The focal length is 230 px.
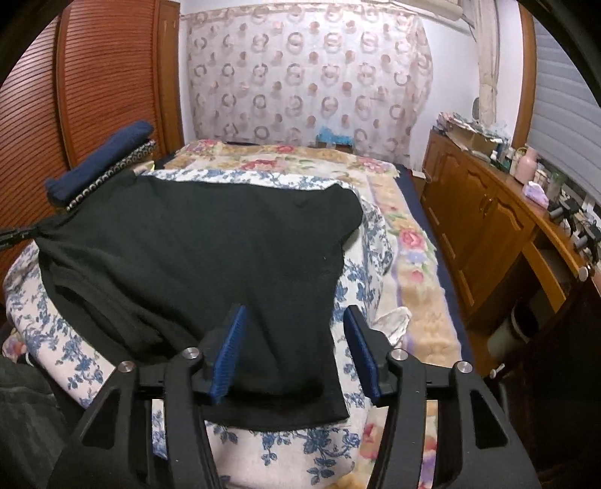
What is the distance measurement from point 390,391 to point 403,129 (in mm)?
2234

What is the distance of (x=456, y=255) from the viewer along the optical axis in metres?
1.25

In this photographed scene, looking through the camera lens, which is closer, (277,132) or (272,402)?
(272,402)

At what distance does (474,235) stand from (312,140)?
5.345 ft

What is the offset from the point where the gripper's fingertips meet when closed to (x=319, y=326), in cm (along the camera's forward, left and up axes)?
(4.9, -1.9, -2.4)

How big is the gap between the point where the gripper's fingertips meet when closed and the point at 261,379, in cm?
6.4

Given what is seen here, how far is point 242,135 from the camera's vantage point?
6.902 ft

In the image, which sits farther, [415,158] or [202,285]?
[415,158]

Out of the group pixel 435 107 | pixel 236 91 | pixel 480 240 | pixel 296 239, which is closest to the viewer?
pixel 296 239

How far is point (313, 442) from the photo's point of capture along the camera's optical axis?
0.397 feet

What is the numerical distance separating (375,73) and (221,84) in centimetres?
144.5

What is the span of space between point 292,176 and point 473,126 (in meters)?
1.48

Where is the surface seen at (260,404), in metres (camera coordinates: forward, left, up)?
(0.139, 0.025, -0.111)

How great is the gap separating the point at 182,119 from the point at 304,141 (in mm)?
1353

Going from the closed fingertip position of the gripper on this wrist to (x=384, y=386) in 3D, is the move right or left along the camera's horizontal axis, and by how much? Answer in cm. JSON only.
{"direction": "right", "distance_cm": 2.9}

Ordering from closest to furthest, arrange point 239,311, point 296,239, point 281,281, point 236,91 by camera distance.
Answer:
1. point 239,311
2. point 281,281
3. point 296,239
4. point 236,91

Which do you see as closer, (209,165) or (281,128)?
(209,165)

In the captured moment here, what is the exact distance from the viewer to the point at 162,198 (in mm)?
367

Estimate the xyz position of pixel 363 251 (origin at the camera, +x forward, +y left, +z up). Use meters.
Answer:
(0.288, -0.087, -0.001)

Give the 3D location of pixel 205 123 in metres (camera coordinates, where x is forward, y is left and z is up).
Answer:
(2.055, 0.940, 1.335)

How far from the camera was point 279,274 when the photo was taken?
22.8 cm

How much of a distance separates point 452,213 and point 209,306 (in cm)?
168.8

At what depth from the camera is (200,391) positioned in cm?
5.9

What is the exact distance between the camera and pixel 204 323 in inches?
7.32

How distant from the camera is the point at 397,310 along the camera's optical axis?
0.49 m

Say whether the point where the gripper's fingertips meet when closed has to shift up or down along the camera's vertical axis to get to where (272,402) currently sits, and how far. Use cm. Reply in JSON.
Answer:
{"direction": "down", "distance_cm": 7.2}

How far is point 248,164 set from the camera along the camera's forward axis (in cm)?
125.1
